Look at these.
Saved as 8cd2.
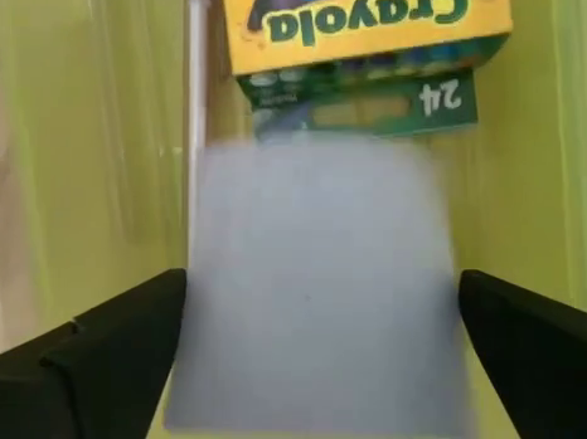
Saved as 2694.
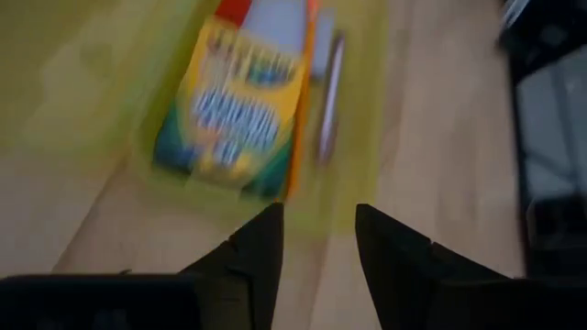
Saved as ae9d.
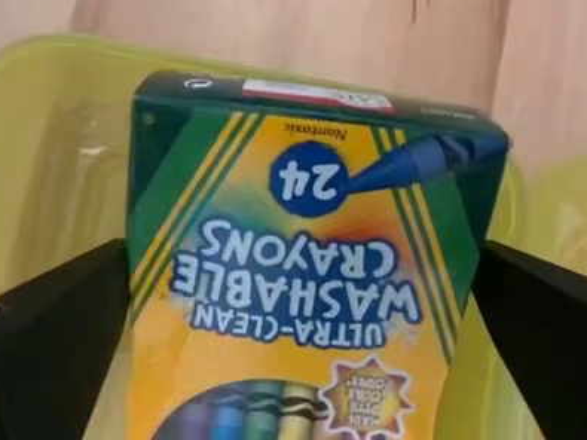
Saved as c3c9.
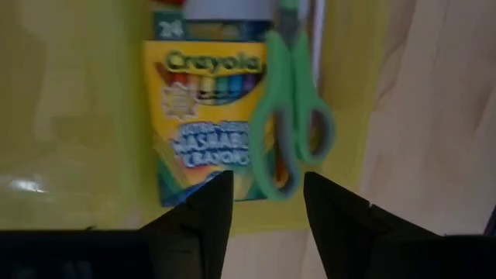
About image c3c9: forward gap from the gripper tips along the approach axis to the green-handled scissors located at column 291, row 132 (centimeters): 5.3
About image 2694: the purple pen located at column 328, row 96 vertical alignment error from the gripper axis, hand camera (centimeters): 2.7 up
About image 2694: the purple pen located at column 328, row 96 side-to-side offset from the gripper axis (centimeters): 1.6 right
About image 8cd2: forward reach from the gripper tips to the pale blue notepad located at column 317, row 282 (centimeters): 1.2
